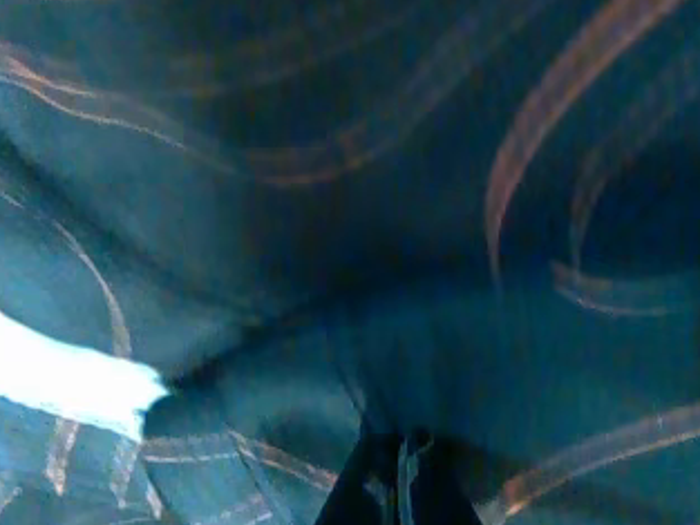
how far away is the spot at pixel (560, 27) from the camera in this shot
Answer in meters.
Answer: The depth is 0.075 m.
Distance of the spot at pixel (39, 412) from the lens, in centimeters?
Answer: Around 13.2 cm.
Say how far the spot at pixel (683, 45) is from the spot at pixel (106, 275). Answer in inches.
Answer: About 3.3 in, straight-line.
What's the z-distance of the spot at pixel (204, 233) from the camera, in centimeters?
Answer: Somewhere near 10.1 cm.
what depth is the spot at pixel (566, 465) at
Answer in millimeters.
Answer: 99 mm or so.
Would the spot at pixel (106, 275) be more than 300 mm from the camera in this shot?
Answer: No
